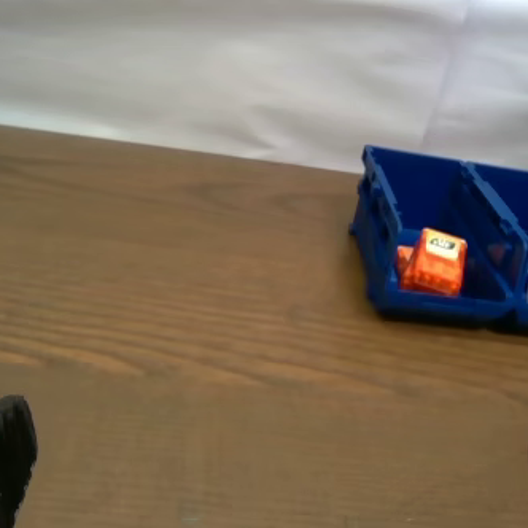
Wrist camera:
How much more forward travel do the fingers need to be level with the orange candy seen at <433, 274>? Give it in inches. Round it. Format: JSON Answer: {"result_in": 11}
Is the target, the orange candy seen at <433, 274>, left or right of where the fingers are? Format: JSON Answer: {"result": "right"}
